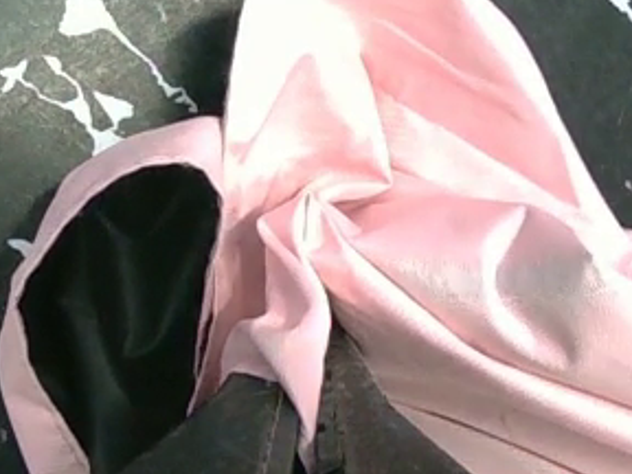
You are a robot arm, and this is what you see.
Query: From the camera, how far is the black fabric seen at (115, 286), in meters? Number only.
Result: 0.133
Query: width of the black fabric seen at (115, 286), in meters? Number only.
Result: 0.025
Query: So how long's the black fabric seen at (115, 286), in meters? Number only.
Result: 0.040
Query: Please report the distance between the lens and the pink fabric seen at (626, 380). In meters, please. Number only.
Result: 0.116
